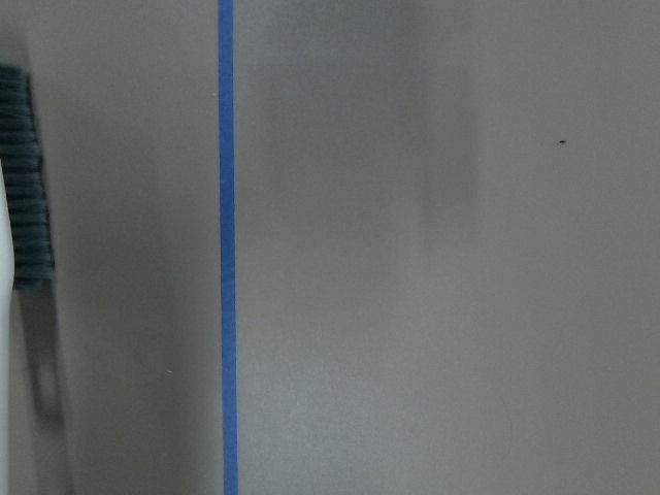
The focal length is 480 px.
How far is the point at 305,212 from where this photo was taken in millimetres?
327

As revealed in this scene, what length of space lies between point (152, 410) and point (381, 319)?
0.17m

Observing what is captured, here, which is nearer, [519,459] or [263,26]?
[263,26]

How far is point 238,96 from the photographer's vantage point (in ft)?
1.06

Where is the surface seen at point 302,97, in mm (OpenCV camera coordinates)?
(-19, -101, 323)

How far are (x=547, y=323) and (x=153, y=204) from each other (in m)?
0.29

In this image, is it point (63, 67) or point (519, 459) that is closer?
point (63, 67)

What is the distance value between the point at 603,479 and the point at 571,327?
115 millimetres

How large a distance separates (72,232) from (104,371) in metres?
0.10

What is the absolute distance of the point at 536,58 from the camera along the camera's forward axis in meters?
0.33

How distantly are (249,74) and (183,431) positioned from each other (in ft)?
0.82

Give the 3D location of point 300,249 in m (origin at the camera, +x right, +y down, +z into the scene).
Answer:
(-0.021, 0.002, 0.329)

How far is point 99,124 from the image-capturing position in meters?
0.32

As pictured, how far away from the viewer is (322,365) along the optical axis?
0.33m

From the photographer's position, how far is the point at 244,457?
335 millimetres

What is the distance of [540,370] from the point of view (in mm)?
338

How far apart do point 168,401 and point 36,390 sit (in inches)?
3.57

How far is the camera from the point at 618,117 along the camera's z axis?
331 mm

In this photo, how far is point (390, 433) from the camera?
337mm

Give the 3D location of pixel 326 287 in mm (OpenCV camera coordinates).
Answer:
(-3, 29, 330)
